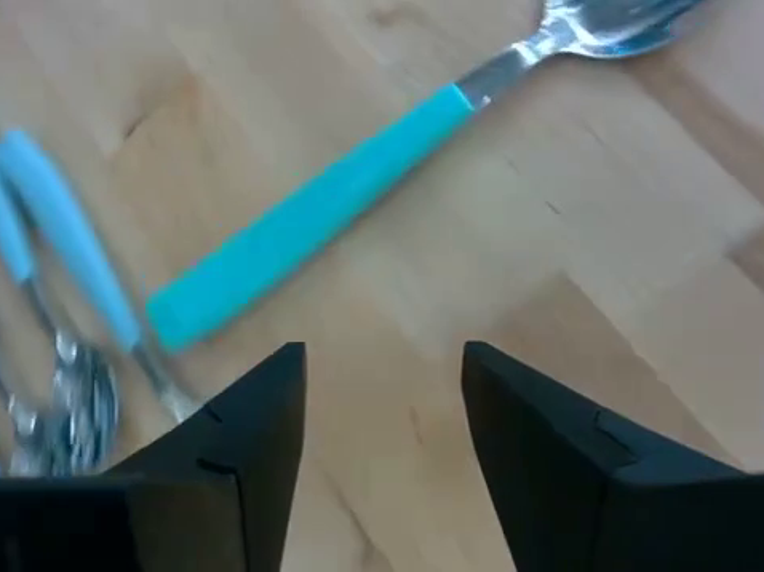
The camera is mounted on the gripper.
How far in front of the tool tip does the teal-handled spoon at (317, 205) sit along the gripper's pointing direction, ignoring sideways offset (m)? -> 0.047 m
Give the horizontal offset in the image from the fingertips to the teal-handled spoon at (317, 205). Measure in m. -> left: 0.020 m
Along the gripper frame's vertical axis, how far is the teal-handled spoon at (317, 205) from where the gripper points (m)? -> up: 0.025 m
